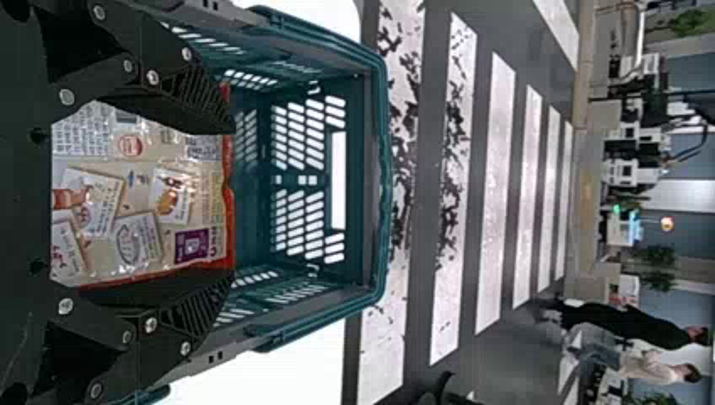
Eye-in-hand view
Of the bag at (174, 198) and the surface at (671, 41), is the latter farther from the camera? yes
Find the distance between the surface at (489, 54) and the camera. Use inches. approx. 110.4 in
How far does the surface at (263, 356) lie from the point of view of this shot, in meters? approx. 0.413 m
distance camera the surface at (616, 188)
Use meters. approx. 8.279 m
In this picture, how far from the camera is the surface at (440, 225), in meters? approx. 2.344 m
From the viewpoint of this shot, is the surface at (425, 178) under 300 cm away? yes
